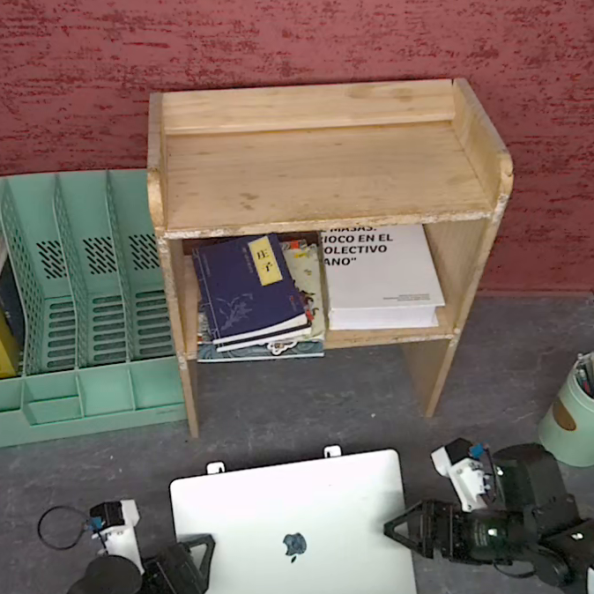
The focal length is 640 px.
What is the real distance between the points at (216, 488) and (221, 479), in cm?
1.5
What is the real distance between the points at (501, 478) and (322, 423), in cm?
38.7
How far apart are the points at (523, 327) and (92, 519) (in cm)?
84.5
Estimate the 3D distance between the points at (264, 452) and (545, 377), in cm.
50.9
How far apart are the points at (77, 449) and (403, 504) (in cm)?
51.4
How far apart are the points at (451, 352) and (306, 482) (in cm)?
29.0
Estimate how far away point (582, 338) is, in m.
1.178
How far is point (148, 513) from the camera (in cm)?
94.8
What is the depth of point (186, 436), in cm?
102.7
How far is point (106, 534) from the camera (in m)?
0.735
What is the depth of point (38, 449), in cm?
101.1
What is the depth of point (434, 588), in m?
0.880
